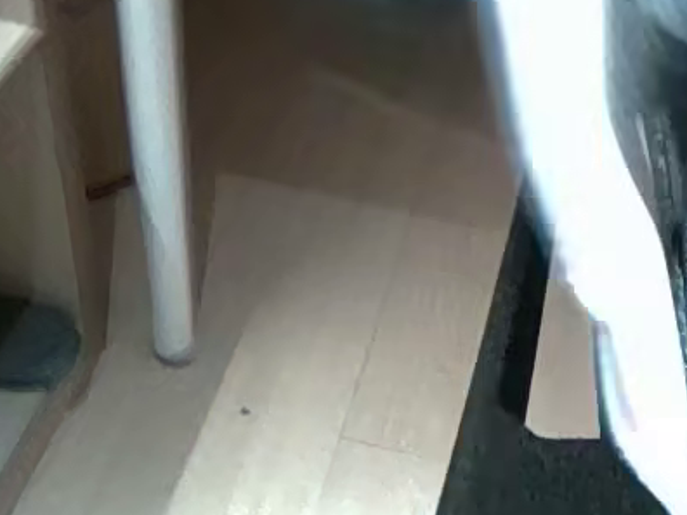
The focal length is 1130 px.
Operator: Which one is more in the foreground, the spot at (268, 271) or the spot at (9, 389)?
Robot: The spot at (9, 389).
Operator: Which of the spot at (287, 344) and the spot at (252, 104) is at the front, depth-wise?
Robot: The spot at (287, 344).
Operator: Looking at this photo, what's the depth of the spot at (344, 115), in cm? Round it.
Robot: 146 centimeters.
Operator: What's the z-distance of the spot at (462, 267) from the camera, in cm? Round it.
Robot: 131 centimeters.
Operator: What depth does the camera see the spot at (299, 382) at, in cm? Round it.
Robot: 119 centimeters.
Operator: Could you work out the distance between the spot at (344, 115) and the spot at (268, 271), in cm? Round it.
Robot: 28 centimeters.
